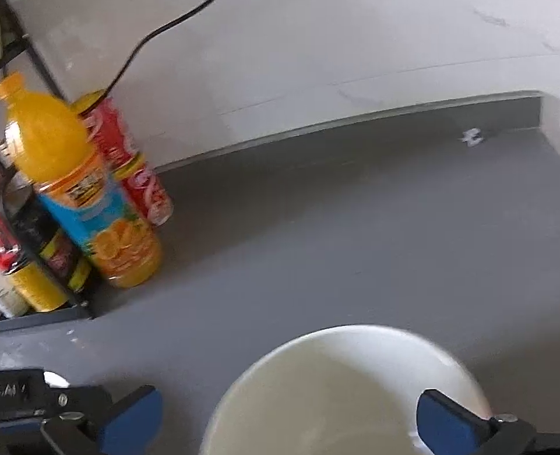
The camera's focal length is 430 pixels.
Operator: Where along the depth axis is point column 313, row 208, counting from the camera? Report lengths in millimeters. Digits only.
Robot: 508
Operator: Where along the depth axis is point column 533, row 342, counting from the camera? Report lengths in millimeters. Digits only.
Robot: 301
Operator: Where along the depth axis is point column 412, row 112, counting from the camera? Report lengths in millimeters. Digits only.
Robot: 513
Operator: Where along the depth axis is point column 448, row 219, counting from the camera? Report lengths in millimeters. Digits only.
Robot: 428
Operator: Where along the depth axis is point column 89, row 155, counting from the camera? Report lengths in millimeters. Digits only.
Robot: 420
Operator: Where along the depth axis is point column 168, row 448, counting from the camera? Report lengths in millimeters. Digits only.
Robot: 335
